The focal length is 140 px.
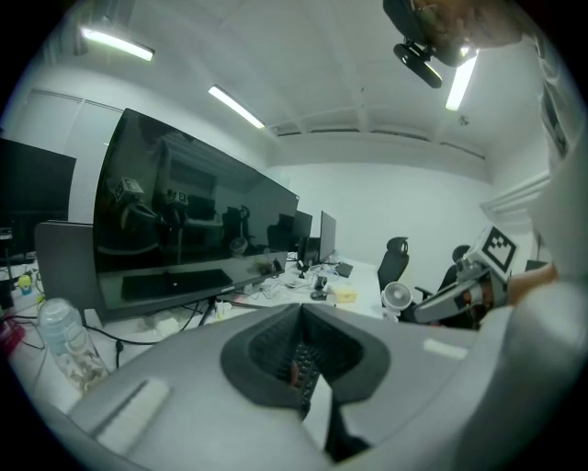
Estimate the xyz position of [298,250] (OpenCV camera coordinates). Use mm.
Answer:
(12, 119, 1075)

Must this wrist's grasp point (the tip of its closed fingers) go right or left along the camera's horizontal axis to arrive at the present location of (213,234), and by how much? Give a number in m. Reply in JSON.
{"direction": "left", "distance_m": 0.207}

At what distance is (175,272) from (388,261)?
1.52m

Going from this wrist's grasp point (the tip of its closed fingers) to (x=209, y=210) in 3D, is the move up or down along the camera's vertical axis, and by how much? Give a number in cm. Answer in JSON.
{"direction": "up", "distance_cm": 11.1}

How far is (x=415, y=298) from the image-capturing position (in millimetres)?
1847

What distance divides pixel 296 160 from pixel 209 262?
338.2 centimetres

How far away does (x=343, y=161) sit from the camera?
2624 millimetres

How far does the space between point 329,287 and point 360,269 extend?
82.2 cm

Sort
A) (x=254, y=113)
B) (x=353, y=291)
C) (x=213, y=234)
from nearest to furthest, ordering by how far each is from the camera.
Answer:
(x=213, y=234), (x=353, y=291), (x=254, y=113)

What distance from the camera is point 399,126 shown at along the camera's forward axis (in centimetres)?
209.2

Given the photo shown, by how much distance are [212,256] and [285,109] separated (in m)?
3.25

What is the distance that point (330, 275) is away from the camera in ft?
2.96

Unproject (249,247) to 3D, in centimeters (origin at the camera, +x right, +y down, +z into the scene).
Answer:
(-14.8, 3.9, 42.0)

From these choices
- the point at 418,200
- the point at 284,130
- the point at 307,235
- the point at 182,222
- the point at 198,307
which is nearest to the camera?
the point at 182,222

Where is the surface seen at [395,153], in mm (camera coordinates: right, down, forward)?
(1975, -1647, 2186)

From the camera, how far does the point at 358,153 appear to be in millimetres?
2506

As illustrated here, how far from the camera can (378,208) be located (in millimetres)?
2254

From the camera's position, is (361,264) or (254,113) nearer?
(361,264)

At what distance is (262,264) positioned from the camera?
1.619ft

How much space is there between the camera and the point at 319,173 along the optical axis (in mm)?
2821

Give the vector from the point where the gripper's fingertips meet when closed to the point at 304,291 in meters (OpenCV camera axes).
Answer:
(0.033, 0.238, 0.583)

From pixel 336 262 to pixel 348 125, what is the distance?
10.372 feet

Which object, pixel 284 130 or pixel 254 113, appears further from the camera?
pixel 284 130

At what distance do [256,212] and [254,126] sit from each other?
11.901ft

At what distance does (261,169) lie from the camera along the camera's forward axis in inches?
131.77

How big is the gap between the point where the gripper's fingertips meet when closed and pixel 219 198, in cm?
30.3

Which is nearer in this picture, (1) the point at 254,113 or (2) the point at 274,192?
(2) the point at 274,192
